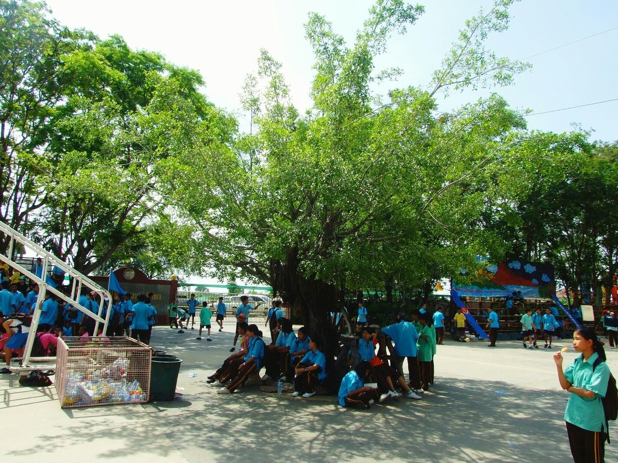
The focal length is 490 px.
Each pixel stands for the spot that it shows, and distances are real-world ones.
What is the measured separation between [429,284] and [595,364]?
1943 centimetres

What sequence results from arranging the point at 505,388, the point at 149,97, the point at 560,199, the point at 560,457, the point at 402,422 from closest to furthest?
the point at 560,457 → the point at 402,422 → the point at 505,388 → the point at 149,97 → the point at 560,199

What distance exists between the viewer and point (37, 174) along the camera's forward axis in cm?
1877

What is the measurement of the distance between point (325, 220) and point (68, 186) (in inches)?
265

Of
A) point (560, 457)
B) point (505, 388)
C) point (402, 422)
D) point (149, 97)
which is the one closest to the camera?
point (560, 457)

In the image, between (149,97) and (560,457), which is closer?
(560,457)

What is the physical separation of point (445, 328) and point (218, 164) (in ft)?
63.0

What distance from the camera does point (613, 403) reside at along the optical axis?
4.26 meters

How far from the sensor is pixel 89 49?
1973cm

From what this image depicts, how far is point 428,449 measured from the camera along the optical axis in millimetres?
6023

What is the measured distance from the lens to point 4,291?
1269 cm

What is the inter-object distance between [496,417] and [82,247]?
20271 mm

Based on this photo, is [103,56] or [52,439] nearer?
[52,439]

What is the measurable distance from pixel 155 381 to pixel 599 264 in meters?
29.6

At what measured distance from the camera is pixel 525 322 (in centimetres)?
1920

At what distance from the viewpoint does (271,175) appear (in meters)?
8.62

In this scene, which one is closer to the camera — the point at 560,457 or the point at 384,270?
the point at 560,457

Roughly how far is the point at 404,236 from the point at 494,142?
117 inches

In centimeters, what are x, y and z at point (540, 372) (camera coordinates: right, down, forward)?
(586, 358, 1230)

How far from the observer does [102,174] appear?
10.4 m

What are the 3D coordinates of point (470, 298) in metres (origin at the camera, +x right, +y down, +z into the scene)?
(8.68, 3.61, 26.16)

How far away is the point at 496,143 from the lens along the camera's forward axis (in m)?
9.67

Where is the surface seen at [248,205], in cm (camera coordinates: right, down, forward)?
(-110, -48, 883)
